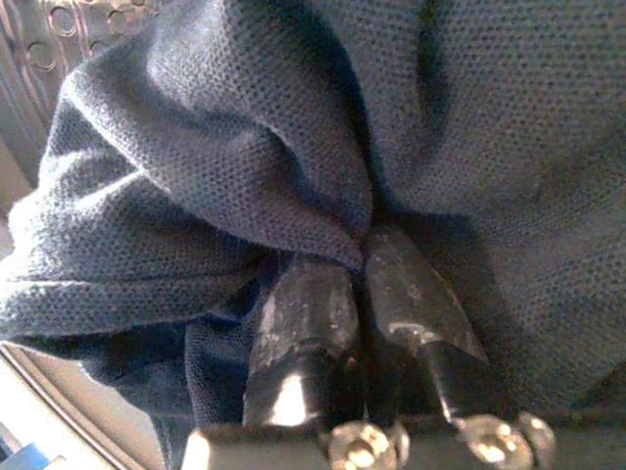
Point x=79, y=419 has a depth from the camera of 20 cm.
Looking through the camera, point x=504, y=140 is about 6 cm away.
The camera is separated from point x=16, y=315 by 6 cm.
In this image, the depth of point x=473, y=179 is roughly 7 cm.
